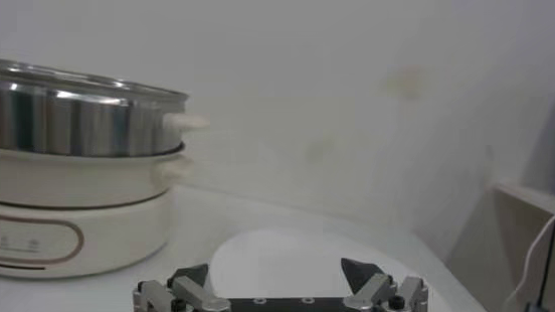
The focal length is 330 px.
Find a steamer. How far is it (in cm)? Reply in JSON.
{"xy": [47, 111], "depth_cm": 31.1}
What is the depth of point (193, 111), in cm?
75.8
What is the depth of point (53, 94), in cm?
30.9
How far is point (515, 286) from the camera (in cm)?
79.0
